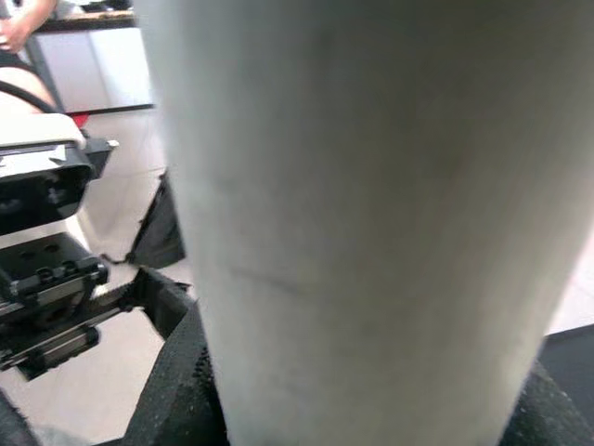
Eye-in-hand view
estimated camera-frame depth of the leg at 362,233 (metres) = 0.049
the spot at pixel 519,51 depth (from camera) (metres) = 0.042
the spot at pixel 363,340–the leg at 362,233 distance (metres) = 0.017
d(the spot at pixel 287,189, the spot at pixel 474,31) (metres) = 0.028
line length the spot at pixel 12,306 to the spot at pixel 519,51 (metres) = 0.174
